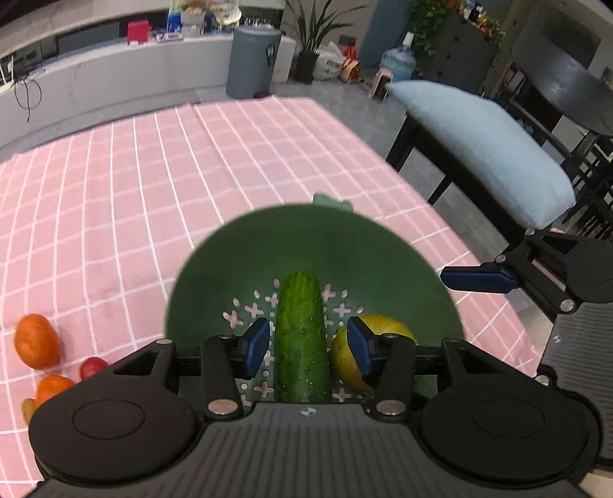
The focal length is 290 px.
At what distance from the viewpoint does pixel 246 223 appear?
0.640 ft

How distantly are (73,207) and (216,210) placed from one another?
0.601 ft

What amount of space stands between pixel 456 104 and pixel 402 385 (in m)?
0.611

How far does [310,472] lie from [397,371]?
47mm

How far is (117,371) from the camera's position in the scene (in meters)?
0.066

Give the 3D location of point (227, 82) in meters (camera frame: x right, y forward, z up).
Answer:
(-0.438, 1.305, 0.945)

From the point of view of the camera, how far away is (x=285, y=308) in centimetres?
21.0

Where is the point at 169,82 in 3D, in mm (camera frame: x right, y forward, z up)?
(-745, 1190, 930)

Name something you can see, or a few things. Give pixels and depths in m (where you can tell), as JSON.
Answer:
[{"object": "small red fruit", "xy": [92, 367], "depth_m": 0.150}, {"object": "green perforated bowl", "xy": [307, 238], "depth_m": 0.231}, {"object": "yellow pear", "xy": [383, 330]}, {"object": "pale blue cushion", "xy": [487, 146], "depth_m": 0.410}, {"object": "cucumber", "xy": [303, 345], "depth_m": 0.185}]

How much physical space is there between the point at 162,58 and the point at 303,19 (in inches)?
35.86

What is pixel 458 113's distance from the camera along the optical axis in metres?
0.456

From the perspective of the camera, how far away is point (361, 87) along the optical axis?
1933 mm

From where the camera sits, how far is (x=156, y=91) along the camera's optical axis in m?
1.190

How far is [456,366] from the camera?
0.246ft

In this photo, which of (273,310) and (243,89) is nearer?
(273,310)

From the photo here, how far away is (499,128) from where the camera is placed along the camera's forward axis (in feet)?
1.554

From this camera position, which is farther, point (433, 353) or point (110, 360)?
point (110, 360)

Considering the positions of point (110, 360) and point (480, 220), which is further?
point (480, 220)
